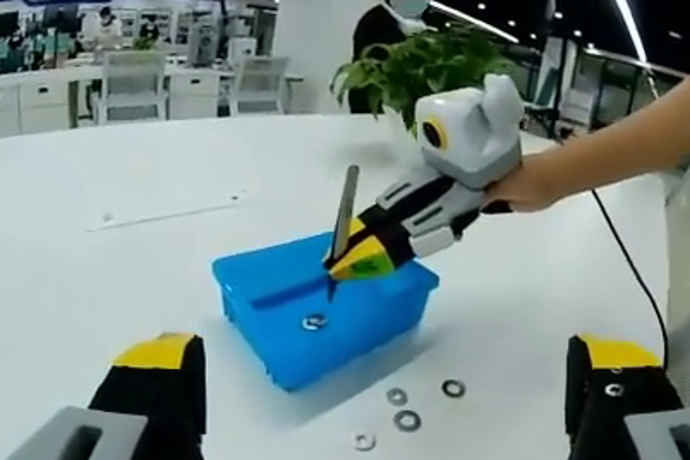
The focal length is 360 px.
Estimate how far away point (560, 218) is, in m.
0.656
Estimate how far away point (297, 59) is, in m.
3.416
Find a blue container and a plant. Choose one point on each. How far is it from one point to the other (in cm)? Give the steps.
Blue container: pixel (275, 287), depth ≈ 32.6 cm
Plant: pixel (450, 57), depth ≈ 75.1 cm
Difference across the image ≈ 44.3 cm
Depth difference = 75.1 − 32.6 = 42.5 cm
Straight-line distance = √(difference across the image² + depth difference²) = √(44.3² + 42.5²) = 61.4 cm
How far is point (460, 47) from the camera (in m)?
0.760
